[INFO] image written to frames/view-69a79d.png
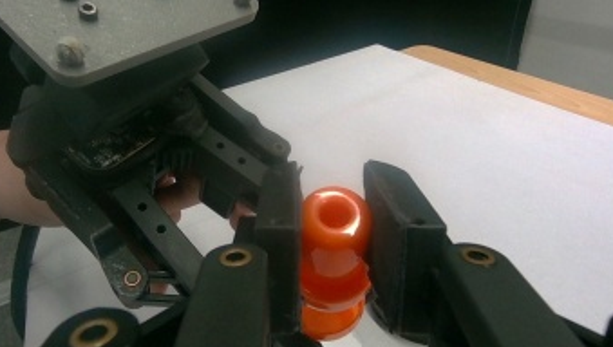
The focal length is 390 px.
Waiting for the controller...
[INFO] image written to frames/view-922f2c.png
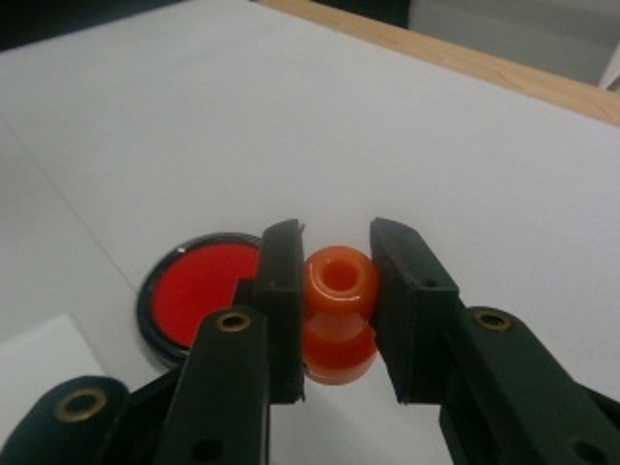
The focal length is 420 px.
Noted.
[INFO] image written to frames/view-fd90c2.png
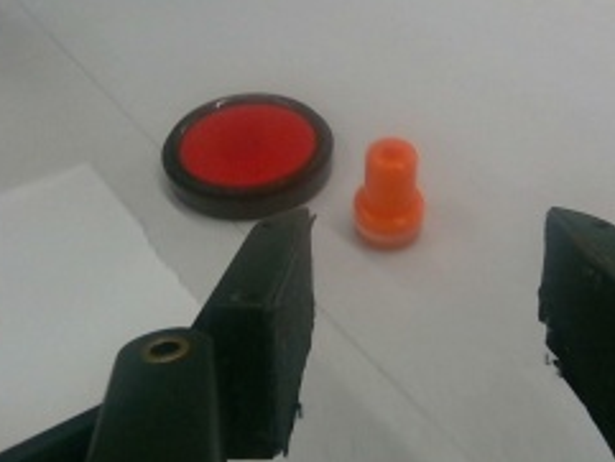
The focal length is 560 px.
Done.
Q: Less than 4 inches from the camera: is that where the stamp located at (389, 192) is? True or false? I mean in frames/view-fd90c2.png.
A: False
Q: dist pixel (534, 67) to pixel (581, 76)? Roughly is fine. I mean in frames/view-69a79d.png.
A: 7 inches
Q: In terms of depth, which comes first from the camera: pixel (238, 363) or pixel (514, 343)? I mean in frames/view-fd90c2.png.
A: Pixel (238, 363)
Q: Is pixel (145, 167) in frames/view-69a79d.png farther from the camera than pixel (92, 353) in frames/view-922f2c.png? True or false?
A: False
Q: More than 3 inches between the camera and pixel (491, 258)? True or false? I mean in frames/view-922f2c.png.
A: True
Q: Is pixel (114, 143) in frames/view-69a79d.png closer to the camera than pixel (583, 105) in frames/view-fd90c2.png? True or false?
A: True
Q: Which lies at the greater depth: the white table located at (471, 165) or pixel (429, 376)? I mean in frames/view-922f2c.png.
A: The white table located at (471, 165)
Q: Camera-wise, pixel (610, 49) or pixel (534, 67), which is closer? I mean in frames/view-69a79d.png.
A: Pixel (610, 49)
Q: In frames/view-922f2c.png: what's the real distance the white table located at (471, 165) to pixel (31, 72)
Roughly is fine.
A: 14 inches
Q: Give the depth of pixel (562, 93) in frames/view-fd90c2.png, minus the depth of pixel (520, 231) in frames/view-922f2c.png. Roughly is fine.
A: 2 inches
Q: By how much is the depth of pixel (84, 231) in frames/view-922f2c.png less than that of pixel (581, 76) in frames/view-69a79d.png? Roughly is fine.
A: 50 inches
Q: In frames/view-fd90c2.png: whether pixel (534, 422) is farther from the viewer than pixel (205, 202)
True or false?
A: False
